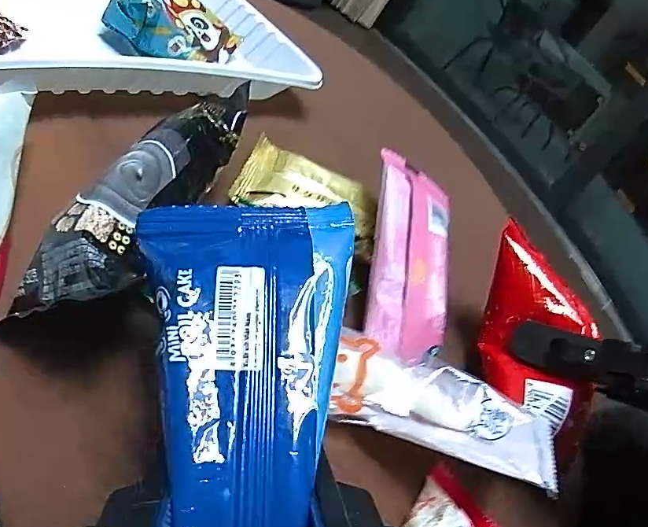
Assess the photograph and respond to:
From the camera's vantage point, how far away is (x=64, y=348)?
14.3cm

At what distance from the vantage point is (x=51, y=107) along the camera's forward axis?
0.700 feet

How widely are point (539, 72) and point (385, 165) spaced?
260.8cm

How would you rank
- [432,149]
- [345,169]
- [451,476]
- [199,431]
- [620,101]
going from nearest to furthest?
[199,431] < [451,476] < [345,169] < [432,149] < [620,101]

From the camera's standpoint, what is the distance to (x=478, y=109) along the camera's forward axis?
2.491 meters

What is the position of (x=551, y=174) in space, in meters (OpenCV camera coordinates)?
(1.250, -0.510, 2.415)

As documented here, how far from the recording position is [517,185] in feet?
7.493

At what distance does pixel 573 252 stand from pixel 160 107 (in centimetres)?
239.2

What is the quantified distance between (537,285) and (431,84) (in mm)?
2541

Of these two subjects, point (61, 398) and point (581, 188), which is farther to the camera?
point (581, 188)

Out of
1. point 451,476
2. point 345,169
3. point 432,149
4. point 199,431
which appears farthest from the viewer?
point 432,149

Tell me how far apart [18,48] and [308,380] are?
27.2 cm

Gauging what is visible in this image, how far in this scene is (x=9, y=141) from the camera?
154mm

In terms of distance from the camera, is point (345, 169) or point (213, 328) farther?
point (345, 169)

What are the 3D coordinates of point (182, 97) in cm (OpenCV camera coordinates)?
(-8.2, -10.3, 27.5)

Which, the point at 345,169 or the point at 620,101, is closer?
the point at 345,169

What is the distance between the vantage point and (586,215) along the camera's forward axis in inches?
89.55

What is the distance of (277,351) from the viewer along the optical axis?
0.094 meters

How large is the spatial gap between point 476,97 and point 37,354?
2785 millimetres

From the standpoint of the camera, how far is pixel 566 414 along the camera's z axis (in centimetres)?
19.0

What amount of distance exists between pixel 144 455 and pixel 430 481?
116 mm

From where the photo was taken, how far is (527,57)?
7.706 feet

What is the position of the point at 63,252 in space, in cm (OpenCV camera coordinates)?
(-7.6, -0.5, 12.8)
